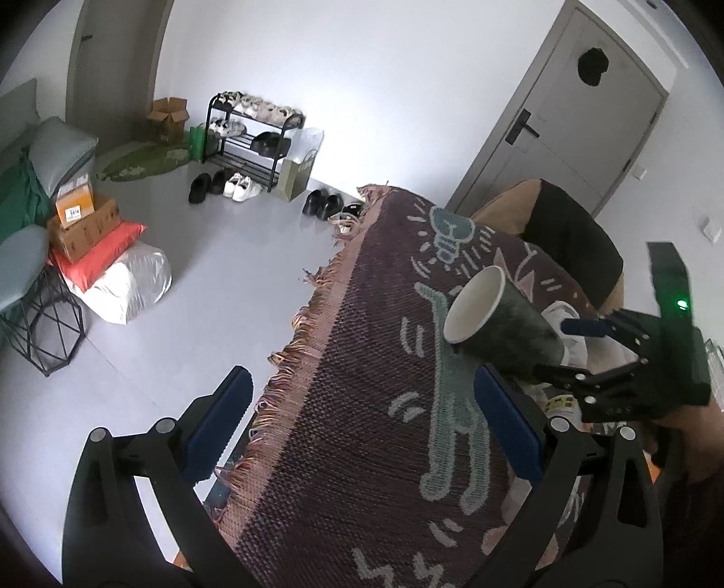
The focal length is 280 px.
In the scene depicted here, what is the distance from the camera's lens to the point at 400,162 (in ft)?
5.048

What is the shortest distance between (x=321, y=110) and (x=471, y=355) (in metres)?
1.689

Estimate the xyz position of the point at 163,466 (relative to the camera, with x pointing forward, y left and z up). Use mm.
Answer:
(46, 50, -44)

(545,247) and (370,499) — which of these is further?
(545,247)

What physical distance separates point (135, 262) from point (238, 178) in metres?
0.952

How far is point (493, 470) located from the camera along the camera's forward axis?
18.6cm

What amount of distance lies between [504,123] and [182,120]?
225.6 cm

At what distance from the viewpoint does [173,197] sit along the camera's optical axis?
1.298 m

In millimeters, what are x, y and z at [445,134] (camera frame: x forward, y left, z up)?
(1351, -478, 882)

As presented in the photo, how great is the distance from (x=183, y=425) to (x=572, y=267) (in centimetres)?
69.2

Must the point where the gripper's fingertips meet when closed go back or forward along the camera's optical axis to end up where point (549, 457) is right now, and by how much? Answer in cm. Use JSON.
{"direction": "back", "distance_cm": 7.6}

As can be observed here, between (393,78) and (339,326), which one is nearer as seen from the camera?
(339,326)

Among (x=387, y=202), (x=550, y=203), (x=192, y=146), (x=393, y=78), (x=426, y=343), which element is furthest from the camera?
(x=192, y=146)

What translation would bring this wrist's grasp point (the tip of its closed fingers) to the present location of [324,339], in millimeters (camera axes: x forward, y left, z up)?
(73, 27, -2)

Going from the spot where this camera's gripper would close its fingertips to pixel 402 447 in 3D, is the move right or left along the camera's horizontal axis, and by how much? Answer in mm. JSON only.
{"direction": "right", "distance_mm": 30}

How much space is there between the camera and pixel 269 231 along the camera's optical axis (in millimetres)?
1400

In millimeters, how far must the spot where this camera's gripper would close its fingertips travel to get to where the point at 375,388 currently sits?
83

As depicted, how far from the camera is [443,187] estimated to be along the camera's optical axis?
1.557 meters

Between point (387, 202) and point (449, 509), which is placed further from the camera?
point (387, 202)

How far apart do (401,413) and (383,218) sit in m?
0.226

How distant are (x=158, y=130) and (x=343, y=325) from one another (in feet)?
7.905

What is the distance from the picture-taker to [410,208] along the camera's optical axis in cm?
38.4

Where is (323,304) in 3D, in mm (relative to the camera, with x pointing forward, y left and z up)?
(227, 31, -11)

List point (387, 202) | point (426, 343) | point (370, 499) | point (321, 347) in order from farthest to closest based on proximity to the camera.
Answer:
1. point (387, 202)
2. point (426, 343)
3. point (321, 347)
4. point (370, 499)

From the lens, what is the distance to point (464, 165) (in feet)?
4.705

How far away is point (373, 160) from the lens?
157.2 cm

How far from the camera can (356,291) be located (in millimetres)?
248
